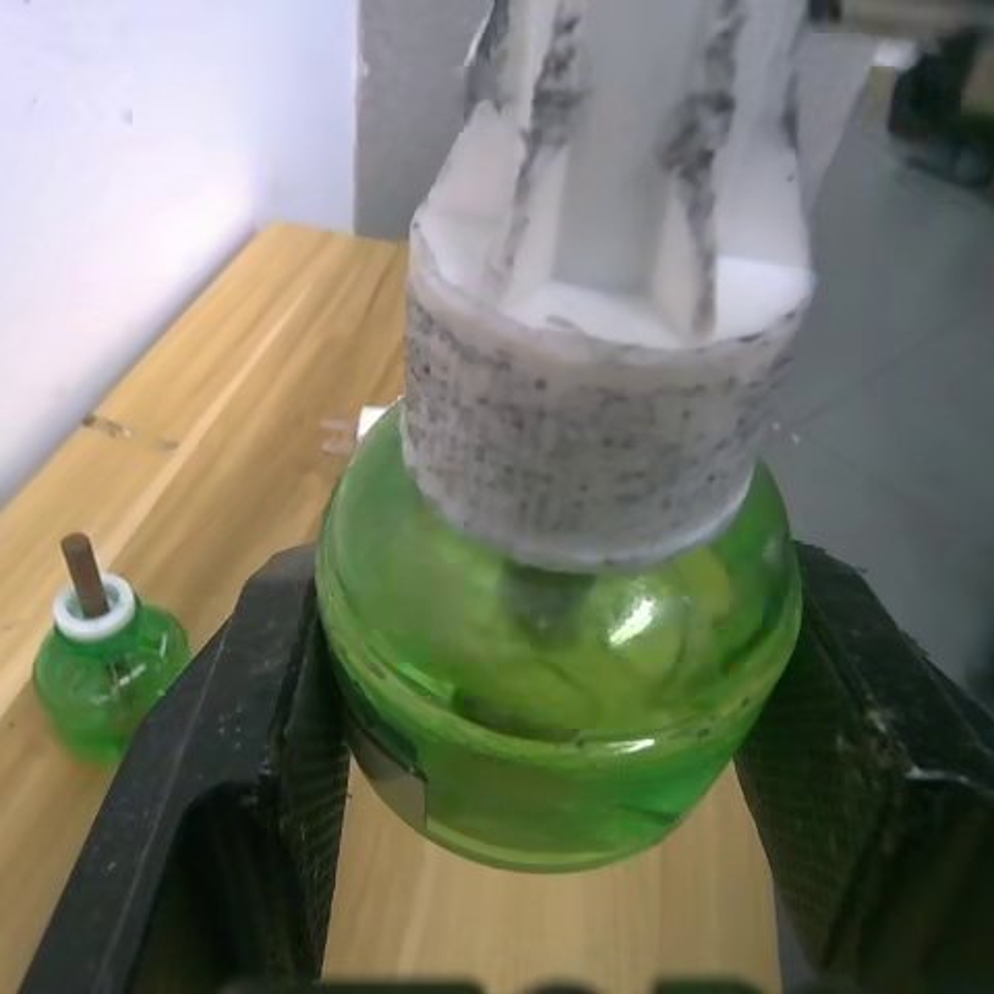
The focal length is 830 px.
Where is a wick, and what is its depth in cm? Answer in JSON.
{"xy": [77, 570], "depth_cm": 22.6}
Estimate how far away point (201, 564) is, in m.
0.308
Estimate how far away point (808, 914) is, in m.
0.068
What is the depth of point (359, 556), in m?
0.066
